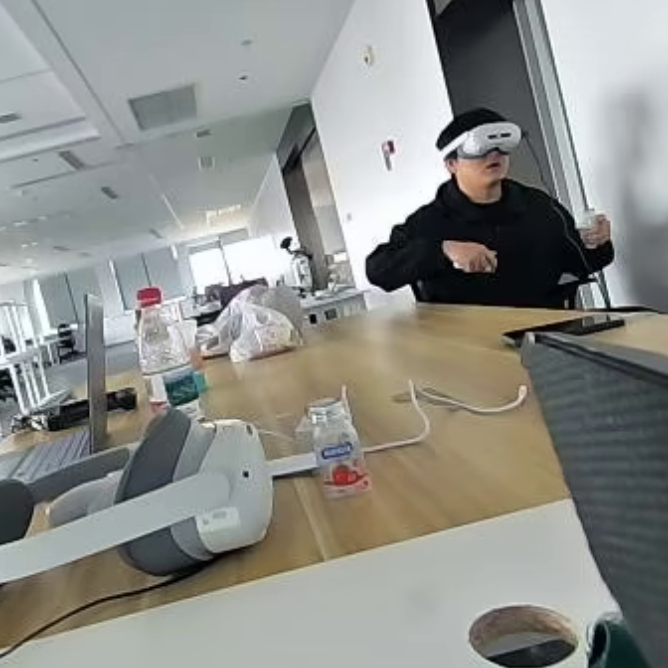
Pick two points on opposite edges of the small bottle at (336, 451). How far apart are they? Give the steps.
Physical size: about 8.0 cm
Edges: (324, 399), (347, 494)
Size in pixels = sqrt((347 - 324)^2 + (494 - 399)^2) = 98 px
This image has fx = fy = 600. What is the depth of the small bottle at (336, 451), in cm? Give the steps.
Distance from the camera = focal length * physical size / size in pixels = 600 * 8.0 / 98 = 49.0 cm
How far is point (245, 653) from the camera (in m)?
0.32
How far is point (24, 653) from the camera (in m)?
0.38
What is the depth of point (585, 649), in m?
0.27
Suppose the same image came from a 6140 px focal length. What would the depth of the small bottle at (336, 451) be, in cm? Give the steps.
Distance from the camera = focal length * physical size / size in pixels = 6140 * 8.0 / 98 = 501.2 cm
